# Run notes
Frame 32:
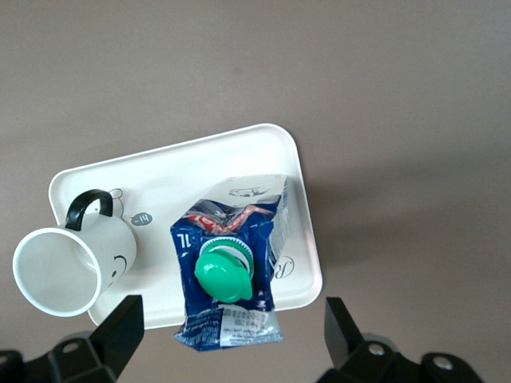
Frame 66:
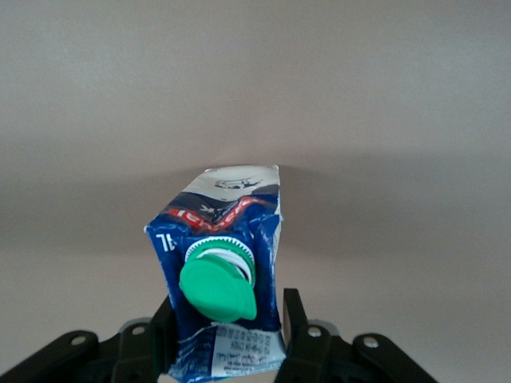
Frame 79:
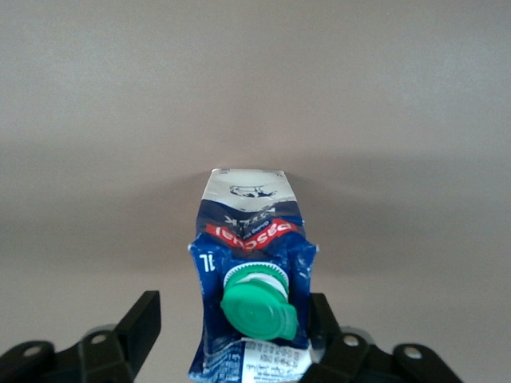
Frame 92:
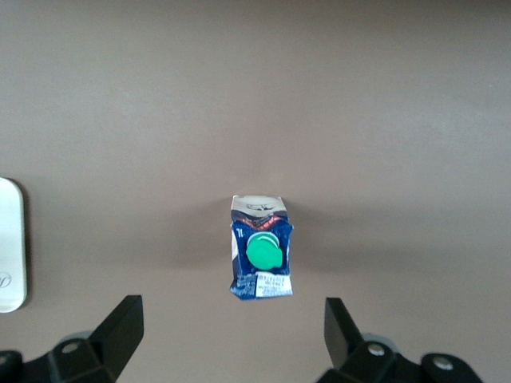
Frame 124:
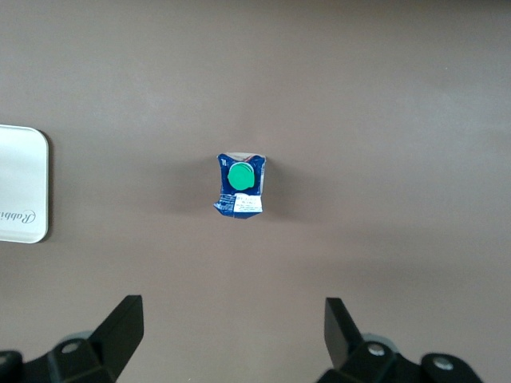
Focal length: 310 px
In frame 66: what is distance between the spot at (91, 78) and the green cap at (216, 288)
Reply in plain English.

28.1 centimeters or so.

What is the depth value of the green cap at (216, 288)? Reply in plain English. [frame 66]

Maybe 12.7 centimeters.

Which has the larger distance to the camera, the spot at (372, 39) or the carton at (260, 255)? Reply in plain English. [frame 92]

Farther: the spot at (372, 39)

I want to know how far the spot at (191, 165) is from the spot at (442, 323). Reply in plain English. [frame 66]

Just about 38.3 centimeters.

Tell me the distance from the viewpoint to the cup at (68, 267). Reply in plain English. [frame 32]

About 34.3 centimeters from the camera.

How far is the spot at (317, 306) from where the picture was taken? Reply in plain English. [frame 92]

51.2 centimeters from the camera.

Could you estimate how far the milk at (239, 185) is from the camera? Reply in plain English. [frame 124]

It's 37.9 centimeters away.

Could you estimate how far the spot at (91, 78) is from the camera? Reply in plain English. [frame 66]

It's roughly 30.7 centimeters from the lens.

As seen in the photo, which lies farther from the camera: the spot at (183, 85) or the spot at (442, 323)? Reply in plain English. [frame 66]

The spot at (442, 323) is more distant.

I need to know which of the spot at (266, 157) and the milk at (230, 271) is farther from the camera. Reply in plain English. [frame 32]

The spot at (266, 157) sits farther back.

